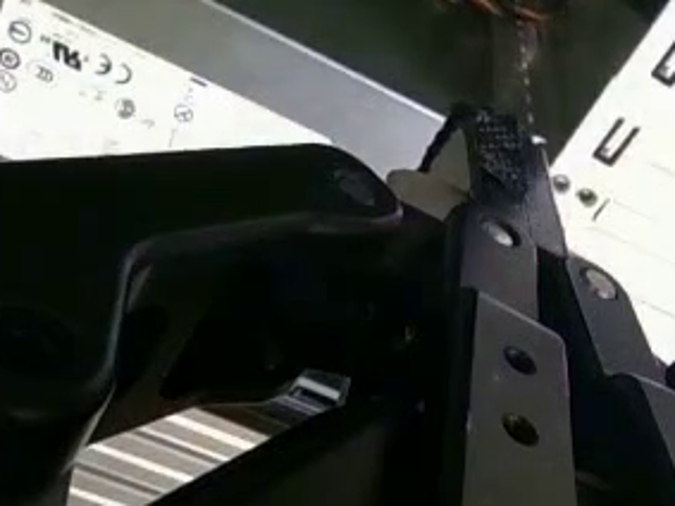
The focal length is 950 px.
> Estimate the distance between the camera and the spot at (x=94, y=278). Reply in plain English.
About 8.2 centimetres from the camera.
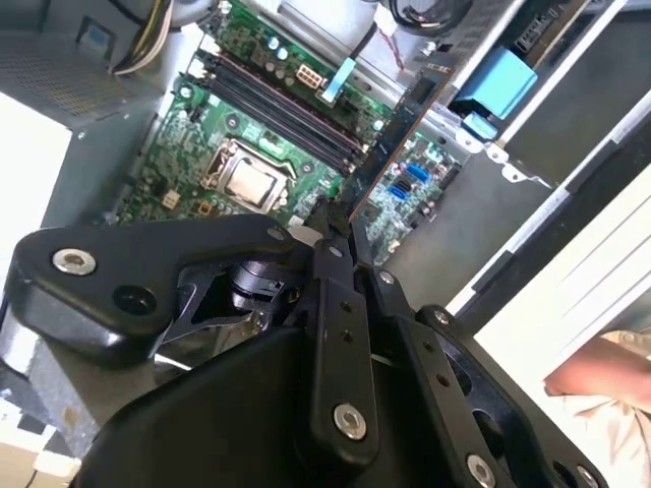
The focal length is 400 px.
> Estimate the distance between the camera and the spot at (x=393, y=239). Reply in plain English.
About 40.0 centimetres from the camera.
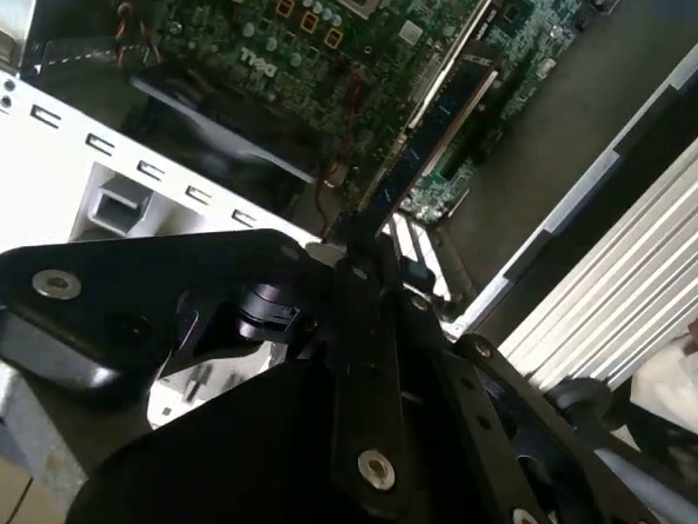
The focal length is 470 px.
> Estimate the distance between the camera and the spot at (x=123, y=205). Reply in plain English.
About 36.6 centimetres from the camera.
